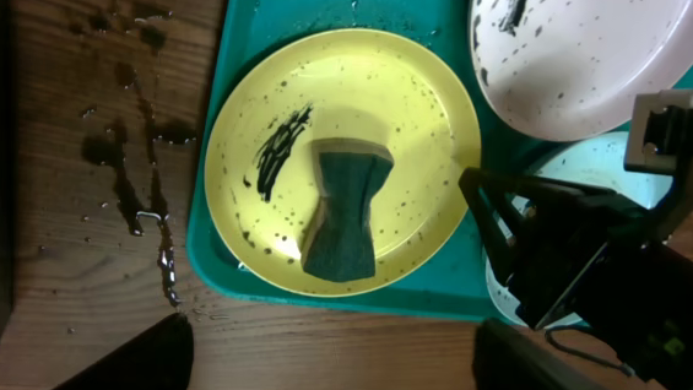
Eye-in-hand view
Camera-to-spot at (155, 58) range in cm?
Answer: 22.6
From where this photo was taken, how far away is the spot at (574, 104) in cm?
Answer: 30.4
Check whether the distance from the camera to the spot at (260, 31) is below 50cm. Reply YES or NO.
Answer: YES
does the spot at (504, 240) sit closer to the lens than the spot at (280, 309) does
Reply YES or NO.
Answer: YES
